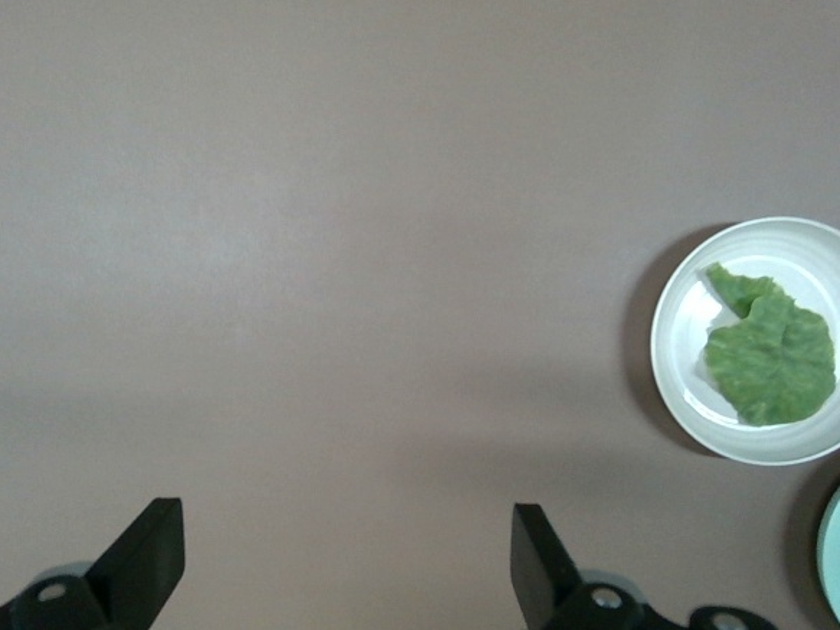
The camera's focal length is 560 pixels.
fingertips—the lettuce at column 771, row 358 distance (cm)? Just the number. 42.8
